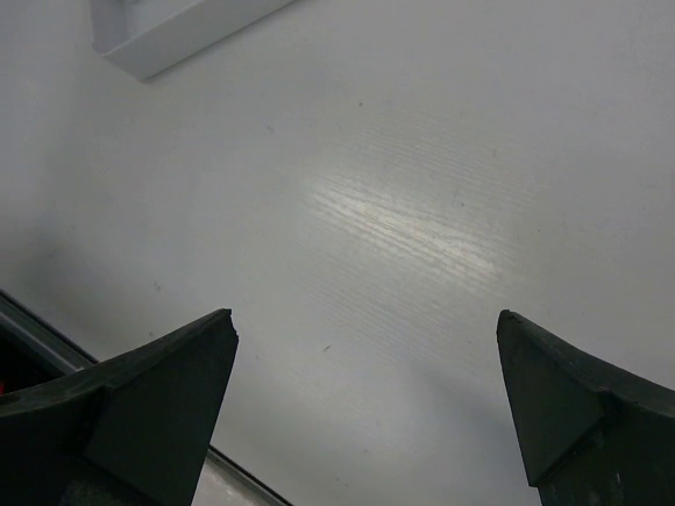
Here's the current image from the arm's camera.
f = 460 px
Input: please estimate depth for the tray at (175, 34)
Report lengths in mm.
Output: That's 366 millimeters.
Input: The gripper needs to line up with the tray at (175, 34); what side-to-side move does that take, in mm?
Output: 165 millimeters left, roughly.
